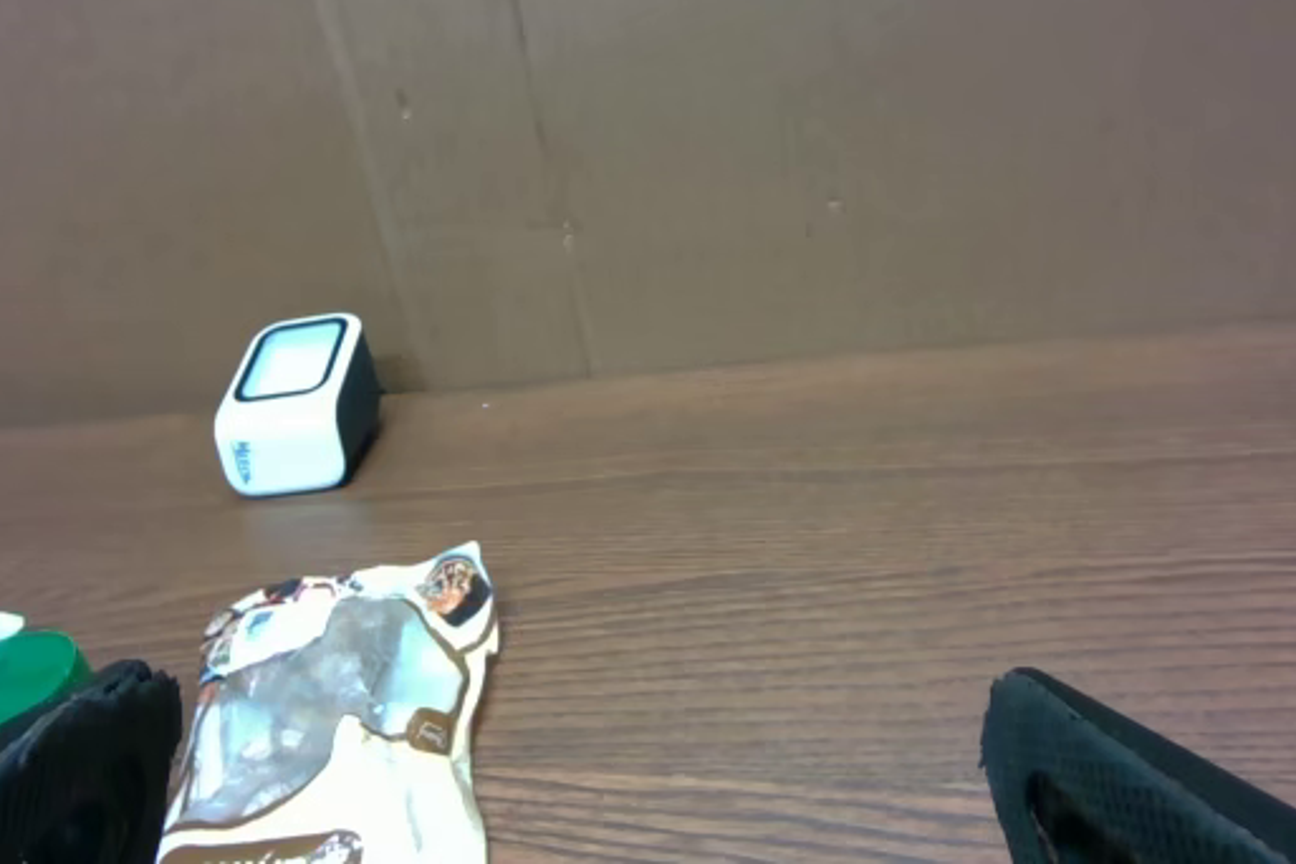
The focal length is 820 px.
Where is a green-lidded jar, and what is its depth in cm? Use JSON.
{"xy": [29, 670], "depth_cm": 29.3}
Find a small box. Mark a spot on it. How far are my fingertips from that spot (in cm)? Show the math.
Where the fingertips would meet: at (594, 707), depth ≈ 9.5 cm
Small box: at (296, 413), depth ≈ 54.6 cm
Forward = object depth − fingertip depth = 54.6 − 9.5 = 45.1 cm
Right of the fingertips ≈ -20.0 cm
Down from the fingertips ≈ -3.0 cm
Total distance = √(forward² + right² + down²) = √(45.1² + (-20.0)² + (-3.0)²) = 49.4 cm
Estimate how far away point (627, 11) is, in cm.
53.7
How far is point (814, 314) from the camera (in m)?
0.606
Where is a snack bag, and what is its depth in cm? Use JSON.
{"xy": [327, 759], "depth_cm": 30.7}
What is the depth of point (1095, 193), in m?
0.530
